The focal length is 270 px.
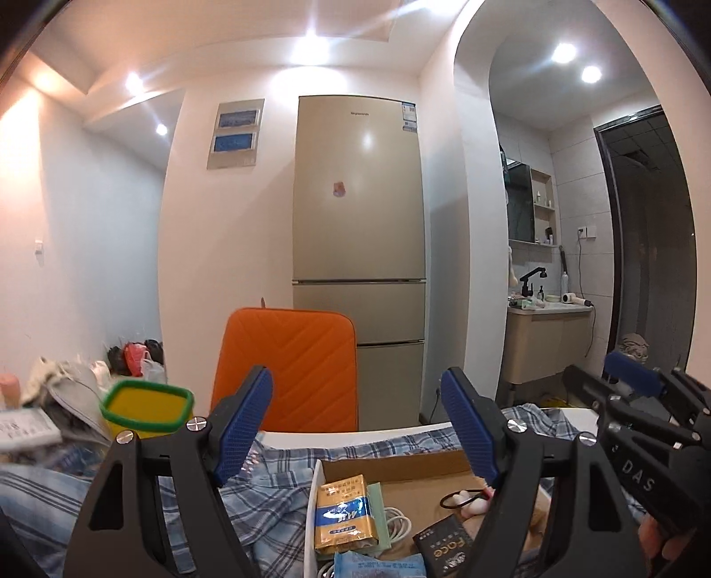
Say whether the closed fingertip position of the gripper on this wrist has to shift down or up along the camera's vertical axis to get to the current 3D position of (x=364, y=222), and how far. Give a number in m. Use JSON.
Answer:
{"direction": "up", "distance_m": 0.322}

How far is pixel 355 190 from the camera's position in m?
1.008

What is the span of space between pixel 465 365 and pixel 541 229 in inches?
51.64

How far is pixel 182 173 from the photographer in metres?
1.358

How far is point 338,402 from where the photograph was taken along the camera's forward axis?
559mm

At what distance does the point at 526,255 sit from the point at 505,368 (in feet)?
2.882

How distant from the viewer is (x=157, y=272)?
2.783 meters

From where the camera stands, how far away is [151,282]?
269.1 centimetres

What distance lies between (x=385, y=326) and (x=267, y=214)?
94.0cm

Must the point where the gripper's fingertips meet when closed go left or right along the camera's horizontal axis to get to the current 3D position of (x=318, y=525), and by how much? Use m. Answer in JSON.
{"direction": "left", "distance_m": 0.033}

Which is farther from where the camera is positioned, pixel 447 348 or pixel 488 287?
pixel 447 348

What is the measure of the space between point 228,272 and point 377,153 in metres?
1.045

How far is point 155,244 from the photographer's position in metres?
2.721

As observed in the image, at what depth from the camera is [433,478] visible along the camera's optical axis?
11.44 inches

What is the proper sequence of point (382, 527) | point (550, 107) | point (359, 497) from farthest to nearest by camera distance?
point (550, 107) > point (359, 497) > point (382, 527)

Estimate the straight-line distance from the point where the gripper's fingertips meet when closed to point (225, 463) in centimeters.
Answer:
7.6

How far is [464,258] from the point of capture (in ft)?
4.050

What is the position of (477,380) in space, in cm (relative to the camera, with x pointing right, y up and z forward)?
(62.4, -42.1, 123.6)

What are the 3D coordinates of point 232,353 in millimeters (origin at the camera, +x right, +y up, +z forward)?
(-307, -143, 629)

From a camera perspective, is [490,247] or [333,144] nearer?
[333,144]

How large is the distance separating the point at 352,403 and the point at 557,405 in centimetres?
206.9

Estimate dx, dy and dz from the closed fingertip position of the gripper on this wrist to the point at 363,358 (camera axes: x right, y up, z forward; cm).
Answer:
(3.5, -20.6, 93.0)

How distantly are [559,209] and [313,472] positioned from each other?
2.451 meters

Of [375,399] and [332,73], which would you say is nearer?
[375,399]

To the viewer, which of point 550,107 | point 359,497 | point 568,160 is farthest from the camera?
point 568,160

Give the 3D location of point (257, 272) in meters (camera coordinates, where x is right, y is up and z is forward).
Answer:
(-0.554, 0.140, 1.486)

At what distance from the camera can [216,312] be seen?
1474mm
